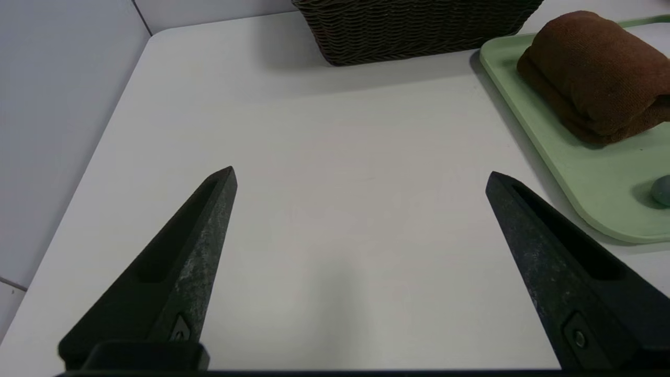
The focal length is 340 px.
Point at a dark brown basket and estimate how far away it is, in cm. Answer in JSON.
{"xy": [368, 30], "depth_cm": 35.5}
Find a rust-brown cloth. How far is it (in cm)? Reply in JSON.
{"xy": [596, 72], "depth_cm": 27.5}
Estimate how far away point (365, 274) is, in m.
0.24
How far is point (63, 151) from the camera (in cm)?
31.8
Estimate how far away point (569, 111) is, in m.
0.30
